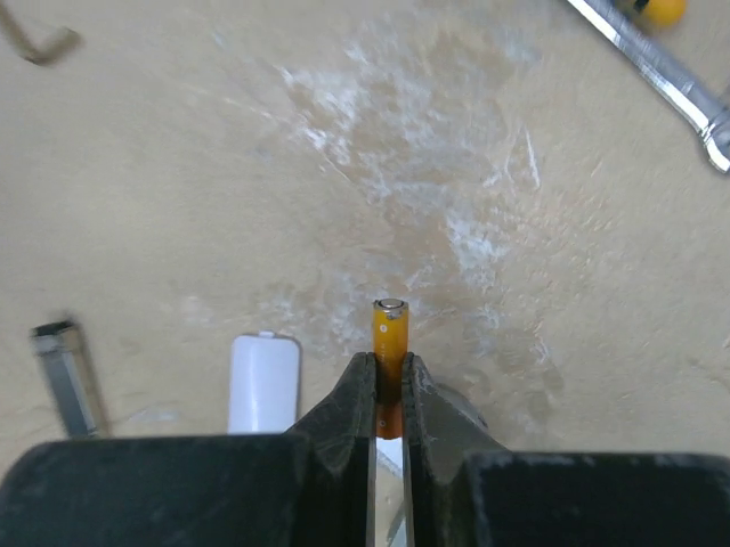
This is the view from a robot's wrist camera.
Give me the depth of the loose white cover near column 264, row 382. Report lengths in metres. 0.200 m
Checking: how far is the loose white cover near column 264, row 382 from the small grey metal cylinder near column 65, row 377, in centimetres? 8.1 cm
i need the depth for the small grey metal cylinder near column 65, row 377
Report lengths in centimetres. 20.6 cm
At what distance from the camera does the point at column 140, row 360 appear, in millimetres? 210 mm
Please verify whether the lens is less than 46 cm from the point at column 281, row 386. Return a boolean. True
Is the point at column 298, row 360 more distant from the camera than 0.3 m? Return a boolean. False
